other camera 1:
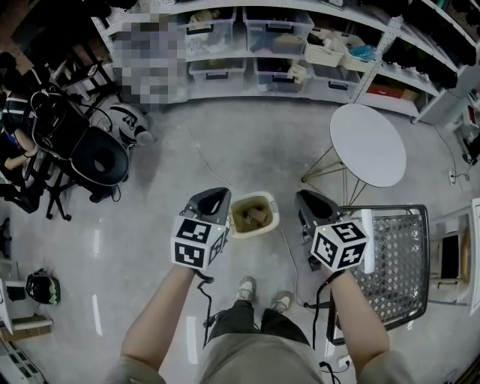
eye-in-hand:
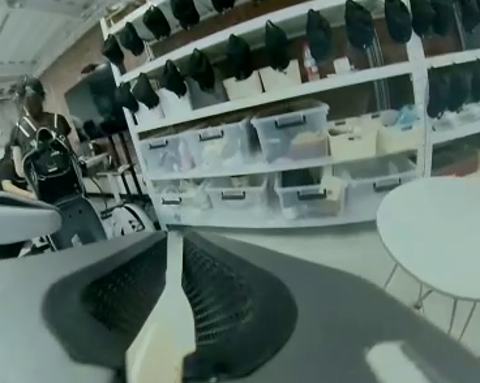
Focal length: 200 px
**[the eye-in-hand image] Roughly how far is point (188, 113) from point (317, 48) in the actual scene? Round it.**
The segment joining point (188, 113) and point (317, 48) has a length of 0.9 m.

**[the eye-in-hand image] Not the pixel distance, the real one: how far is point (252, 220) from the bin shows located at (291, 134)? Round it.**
The estimated distance from the bin shows located at (291, 134) to point (252, 220) is 0.7 m.

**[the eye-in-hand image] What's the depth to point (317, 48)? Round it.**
The depth of point (317, 48) is 0.9 m.

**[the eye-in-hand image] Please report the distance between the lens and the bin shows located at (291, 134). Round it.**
From where the picture was taken, the bin shows located at (291, 134) are about 1.1 m away.

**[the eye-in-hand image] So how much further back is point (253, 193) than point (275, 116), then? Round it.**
Point (253, 193) is more remote from the camera than point (275, 116) by 0.3 m.

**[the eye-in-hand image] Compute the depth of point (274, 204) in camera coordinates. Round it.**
The depth at point (274, 204) is 1.6 m.

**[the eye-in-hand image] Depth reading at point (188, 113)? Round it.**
The depth at point (188, 113) is 1.3 m.

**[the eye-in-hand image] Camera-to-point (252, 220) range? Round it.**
In camera coordinates, point (252, 220) has a depth of 1.6 m.

